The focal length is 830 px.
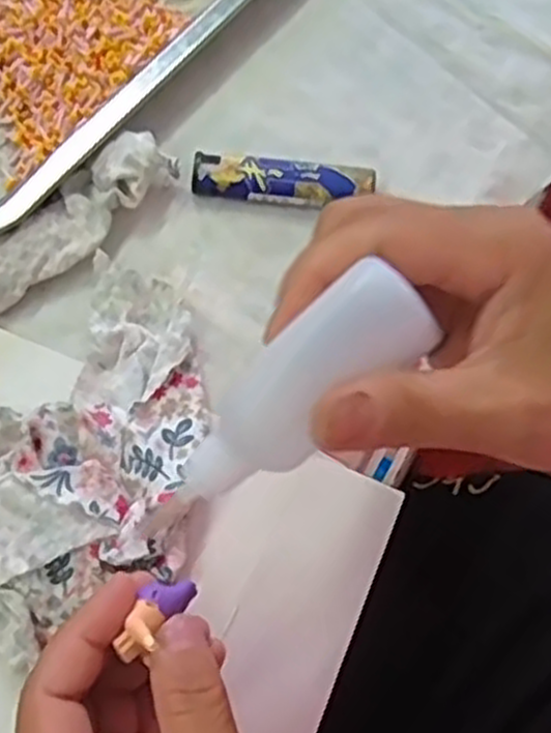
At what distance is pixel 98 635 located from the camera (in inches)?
9.86

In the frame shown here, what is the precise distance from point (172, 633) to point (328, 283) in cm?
12.0

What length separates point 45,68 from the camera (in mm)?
381

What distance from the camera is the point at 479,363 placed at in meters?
0.238

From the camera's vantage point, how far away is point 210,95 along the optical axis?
39.5cm

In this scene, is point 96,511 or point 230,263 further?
point 230,263

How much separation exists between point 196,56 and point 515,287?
22.8 cm

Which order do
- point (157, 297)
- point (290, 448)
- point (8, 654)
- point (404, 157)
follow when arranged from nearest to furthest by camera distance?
point (290, 448)
point (8, 654)
point (157, 297)
point (404, 157)

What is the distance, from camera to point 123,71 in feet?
1.249

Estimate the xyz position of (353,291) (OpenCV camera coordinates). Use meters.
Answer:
(0.020, -0.020, 0.228)

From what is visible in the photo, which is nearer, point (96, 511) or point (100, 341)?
point (96, 511)

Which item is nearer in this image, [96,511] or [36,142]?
[96,511]

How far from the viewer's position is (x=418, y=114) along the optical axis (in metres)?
0.399

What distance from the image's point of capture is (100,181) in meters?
0.358

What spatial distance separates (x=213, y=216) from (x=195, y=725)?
21.7cm

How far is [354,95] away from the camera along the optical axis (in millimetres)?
400

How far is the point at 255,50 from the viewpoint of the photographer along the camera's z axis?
0.404 metres

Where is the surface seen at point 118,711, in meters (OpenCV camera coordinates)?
(-0.053, 0.116, 0.272)

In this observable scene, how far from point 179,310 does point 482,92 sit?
0.590 feet

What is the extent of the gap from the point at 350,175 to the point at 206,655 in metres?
0.217

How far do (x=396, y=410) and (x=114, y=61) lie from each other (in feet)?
0.805

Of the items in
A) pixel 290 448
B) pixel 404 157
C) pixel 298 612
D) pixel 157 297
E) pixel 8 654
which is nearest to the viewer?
pixel 290 448

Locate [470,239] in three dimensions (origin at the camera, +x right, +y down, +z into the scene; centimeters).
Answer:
(5.2, -3.4, 23.5)
